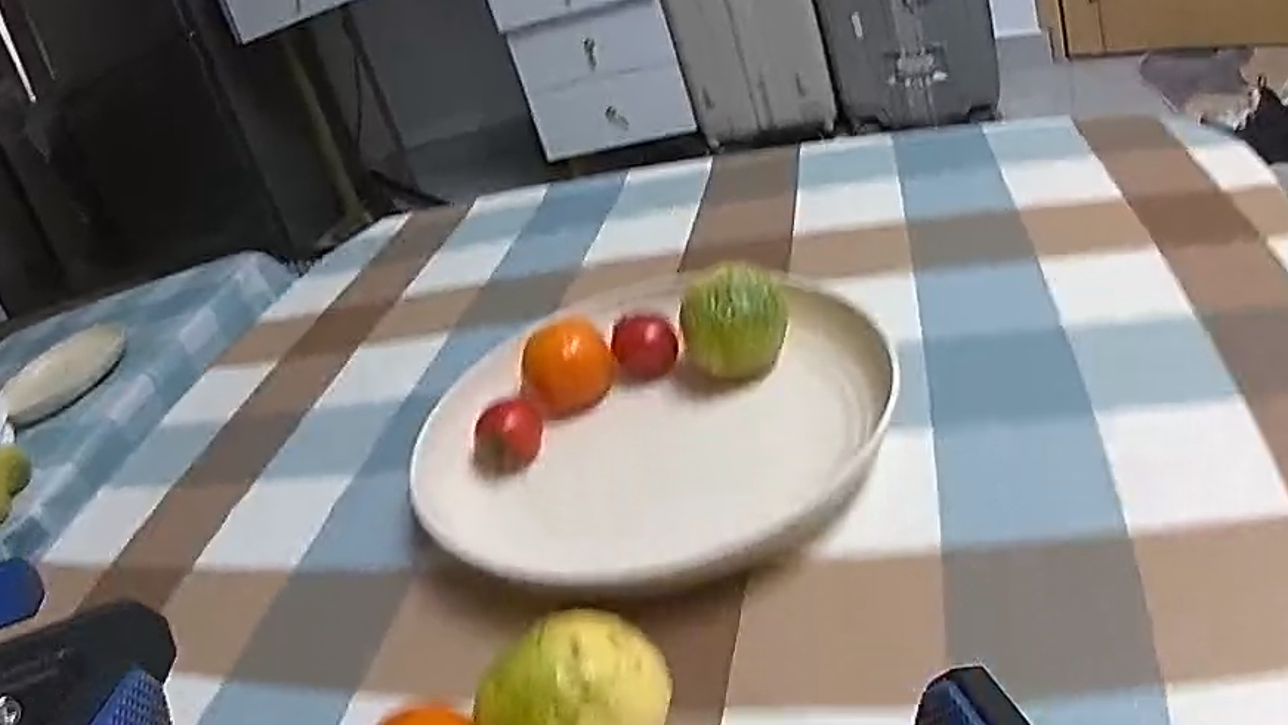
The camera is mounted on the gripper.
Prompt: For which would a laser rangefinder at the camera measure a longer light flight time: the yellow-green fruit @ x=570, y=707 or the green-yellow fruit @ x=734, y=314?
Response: The green-yellow fruit.

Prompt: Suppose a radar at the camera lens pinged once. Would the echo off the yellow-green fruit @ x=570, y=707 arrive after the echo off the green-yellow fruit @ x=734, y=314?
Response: No.

